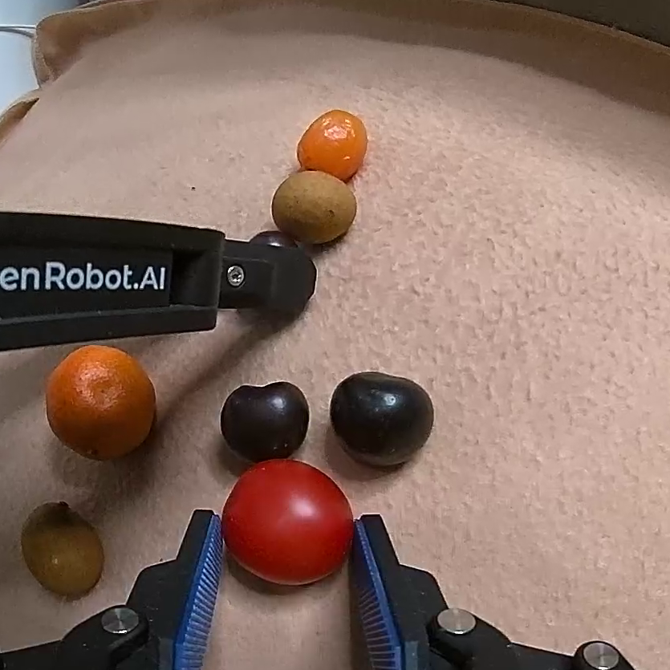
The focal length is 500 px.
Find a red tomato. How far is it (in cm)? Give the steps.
Location: (288, 520)
Opposite edges: (263, 579), (313, 468)
Apparent size = √((313 − 263)² + (579 − 468)²) = 122 px
True size ≈ 3.0 cm
Depth = focal length × true size / apparent size = 500 × 3.0 / 122 = 12.3 cm
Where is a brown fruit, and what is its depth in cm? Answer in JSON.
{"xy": [61, 546], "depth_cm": 13.7}
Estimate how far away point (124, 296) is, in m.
0.07
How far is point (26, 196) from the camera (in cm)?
23.8
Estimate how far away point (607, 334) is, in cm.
11.9
